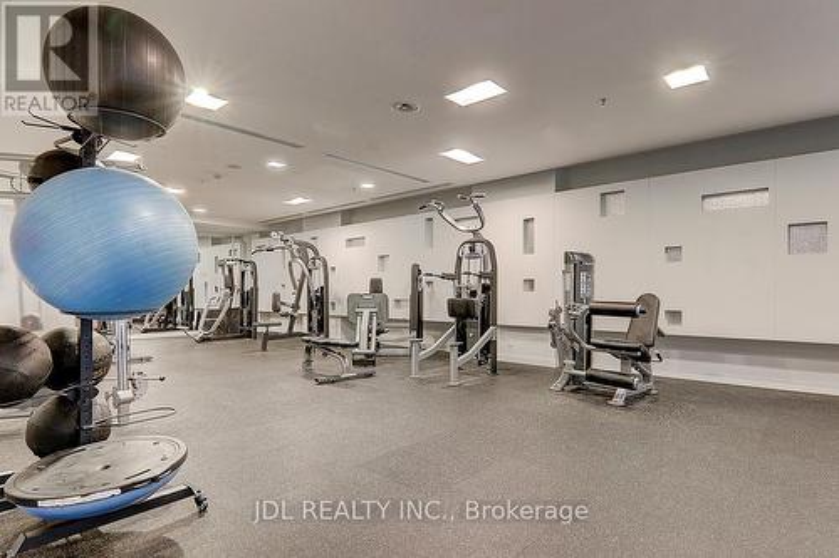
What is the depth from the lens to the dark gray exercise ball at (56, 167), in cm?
205.5
